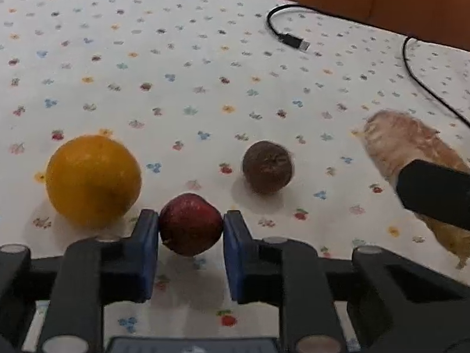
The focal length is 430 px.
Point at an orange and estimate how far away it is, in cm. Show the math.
Position in the image: (91, 182)
Edge pixels: (58, 214), (125, 147)
Span in the image = √((125 - 58)² + (214 - 147)²) = 95 px
Actual span ≈ 3.8 cm
Distance = focal length · actual span / span in the image = 430 · 3.8 / 95 = 17.2 cm
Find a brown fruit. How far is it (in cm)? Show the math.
Position in the image: (267, 167)
Edge pixels: (247, 187), (286, 148)
Span in the image = √((286 - 247)² + (187 - 148)²) = 55 px
Actual span ≈ 2.7 cm
Distance = focal length · actual span / span in the image = 430 · 2.7 / 55 = 21.1 cm
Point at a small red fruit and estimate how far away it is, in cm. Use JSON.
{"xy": [189, 223], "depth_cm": 14.8}
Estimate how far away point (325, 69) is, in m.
0.354
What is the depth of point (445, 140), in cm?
30.1
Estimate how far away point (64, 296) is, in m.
0.075
